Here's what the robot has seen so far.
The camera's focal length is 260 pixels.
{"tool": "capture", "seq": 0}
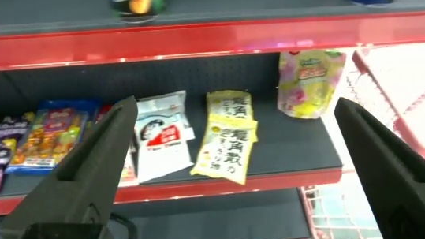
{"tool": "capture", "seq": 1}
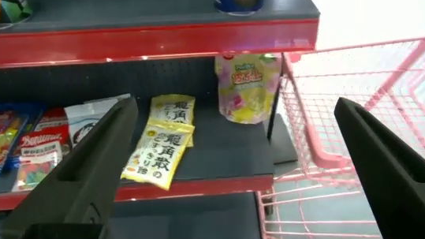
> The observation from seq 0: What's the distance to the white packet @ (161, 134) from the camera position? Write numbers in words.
Twenty-seven inches.
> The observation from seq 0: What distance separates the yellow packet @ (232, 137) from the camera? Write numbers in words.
Twenty-seven inches.
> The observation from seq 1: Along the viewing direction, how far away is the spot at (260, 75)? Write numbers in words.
Twenty-seven inches.
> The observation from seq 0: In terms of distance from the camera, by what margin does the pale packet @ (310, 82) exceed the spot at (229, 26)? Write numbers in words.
Fifteen inches.
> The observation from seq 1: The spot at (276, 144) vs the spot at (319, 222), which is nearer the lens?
The spot at (319, 222).
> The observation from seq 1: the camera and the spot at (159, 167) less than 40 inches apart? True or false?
True.
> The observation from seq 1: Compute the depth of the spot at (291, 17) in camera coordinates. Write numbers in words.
Thirteen inches.
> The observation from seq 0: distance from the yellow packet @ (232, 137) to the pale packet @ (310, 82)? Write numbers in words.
Ten inches.
